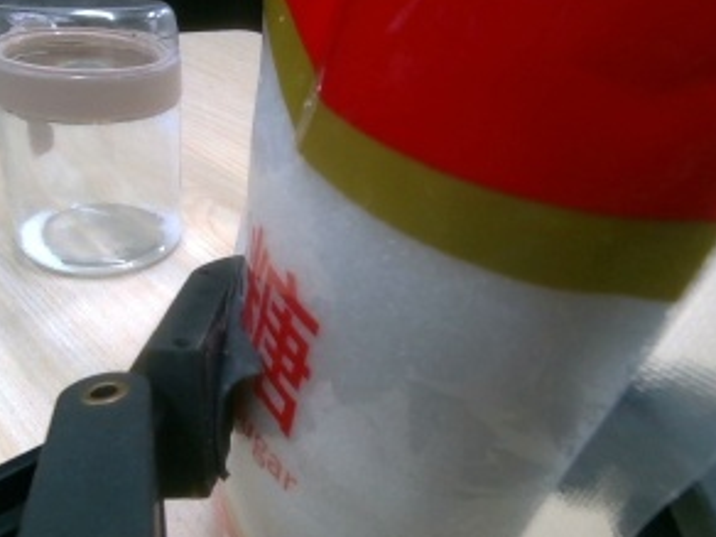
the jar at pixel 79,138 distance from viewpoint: 199 millimeters
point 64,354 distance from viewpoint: 198 millimeters
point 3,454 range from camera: 160 millimeters
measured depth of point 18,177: 206 millimeters
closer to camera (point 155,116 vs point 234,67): point 155,116
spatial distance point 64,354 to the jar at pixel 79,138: 84 millimeters
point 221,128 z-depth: 409 millimeters
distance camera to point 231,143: 388 millimeters
